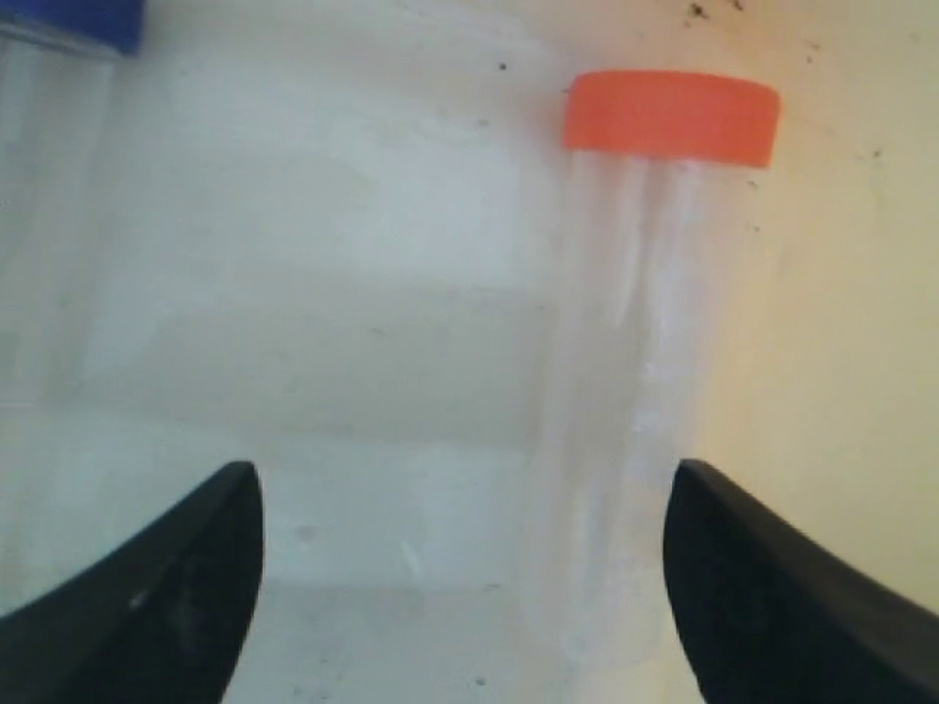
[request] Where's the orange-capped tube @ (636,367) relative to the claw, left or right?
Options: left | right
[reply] right
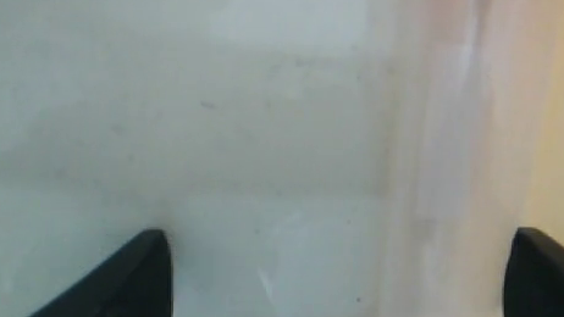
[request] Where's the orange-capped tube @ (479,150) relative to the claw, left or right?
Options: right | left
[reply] right
